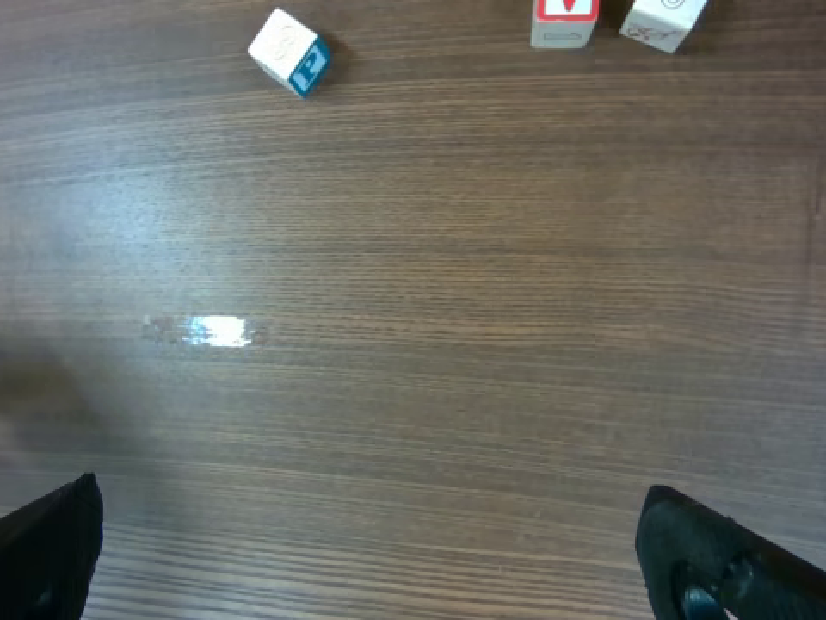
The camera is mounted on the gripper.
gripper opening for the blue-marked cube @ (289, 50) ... 1.7 inches.
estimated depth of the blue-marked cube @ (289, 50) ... 12.2 inches.
